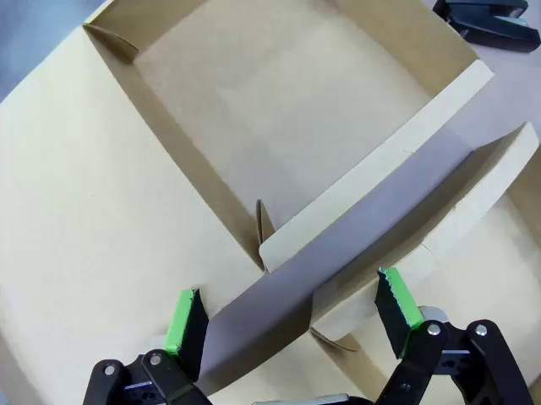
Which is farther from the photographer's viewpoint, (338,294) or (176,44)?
(176,44)

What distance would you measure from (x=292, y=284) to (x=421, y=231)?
4.52 inches

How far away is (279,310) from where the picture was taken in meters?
0.237

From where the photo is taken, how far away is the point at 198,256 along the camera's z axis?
15.8 centimetres

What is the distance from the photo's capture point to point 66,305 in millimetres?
145

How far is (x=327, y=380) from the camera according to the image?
0.484ft

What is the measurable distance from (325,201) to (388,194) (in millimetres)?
108

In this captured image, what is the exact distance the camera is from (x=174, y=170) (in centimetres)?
16.6

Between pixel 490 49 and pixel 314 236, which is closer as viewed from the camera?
pixel 314 236

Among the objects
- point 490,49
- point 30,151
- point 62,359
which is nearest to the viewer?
point 62,359

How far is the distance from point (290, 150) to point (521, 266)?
238 millimetres

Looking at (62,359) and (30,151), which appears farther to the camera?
(30,151)

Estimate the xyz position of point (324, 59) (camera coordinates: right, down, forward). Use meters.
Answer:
(0.047, -0.129, 0.244)

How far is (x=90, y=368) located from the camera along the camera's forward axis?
0.457ft

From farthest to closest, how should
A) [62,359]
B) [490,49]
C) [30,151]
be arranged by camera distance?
[490,49] → [30,151] → [62,359]

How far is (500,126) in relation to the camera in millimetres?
221

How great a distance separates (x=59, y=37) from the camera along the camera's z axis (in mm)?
304

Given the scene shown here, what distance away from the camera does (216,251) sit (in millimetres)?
159

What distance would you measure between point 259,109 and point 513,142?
193 mm

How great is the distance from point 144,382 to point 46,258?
119mm

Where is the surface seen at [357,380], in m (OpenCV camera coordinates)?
(0.051, 0.102, 0.155)

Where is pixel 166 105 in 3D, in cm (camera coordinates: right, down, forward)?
(-9.5, -9.3, 25.7)

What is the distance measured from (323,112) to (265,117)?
48mm
